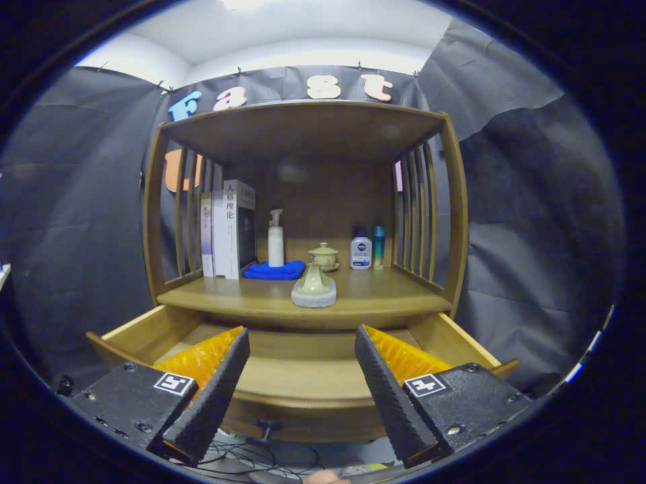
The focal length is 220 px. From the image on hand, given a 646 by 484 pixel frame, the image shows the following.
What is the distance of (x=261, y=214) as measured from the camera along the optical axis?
0.647 metres

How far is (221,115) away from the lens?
31.0cm

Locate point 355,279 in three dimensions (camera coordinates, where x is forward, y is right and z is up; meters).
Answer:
(0.510, 0.079, -0.104)

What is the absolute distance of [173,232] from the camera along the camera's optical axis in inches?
38.35

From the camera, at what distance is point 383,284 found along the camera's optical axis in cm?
46.6

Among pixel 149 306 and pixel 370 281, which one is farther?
pixel 149 306

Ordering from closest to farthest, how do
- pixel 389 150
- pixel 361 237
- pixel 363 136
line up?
pixel 363 136, pixel 389 150, pixel 361 237

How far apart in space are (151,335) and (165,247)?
0.946 m

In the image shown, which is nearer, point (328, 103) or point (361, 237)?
point (328, 103)

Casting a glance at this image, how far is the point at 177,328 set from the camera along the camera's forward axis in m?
0.329

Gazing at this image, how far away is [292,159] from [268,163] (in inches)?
3.23

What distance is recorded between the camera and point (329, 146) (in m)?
0.501

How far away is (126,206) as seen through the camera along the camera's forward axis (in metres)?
0.777

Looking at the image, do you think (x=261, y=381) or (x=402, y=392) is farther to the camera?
(x=261, y=381)

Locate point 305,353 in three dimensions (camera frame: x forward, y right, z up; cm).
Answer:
(34.5, -2.9, -23.4)

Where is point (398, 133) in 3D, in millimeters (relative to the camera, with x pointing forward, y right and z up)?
(401, 172, 275)

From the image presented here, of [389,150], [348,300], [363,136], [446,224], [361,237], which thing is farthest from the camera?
[446,224]

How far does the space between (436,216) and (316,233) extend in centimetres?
36.0

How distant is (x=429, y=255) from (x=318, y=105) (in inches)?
15.61

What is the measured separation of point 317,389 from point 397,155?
0.633 m

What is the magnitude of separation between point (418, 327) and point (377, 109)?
48.6cm

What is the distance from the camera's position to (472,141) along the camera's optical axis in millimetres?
743

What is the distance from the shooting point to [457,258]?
1.026ft
